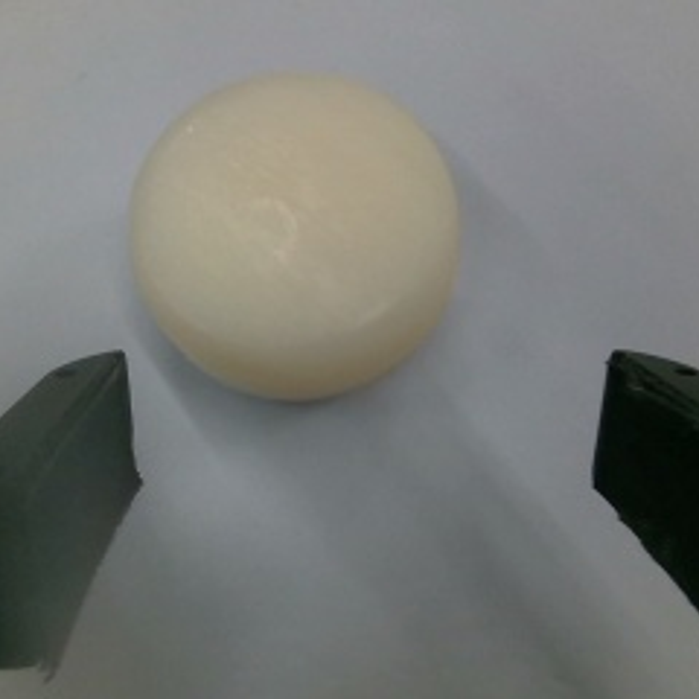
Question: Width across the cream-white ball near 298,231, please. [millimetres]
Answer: roughly 65mm

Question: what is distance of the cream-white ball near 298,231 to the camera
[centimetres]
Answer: roughly 11.9cm

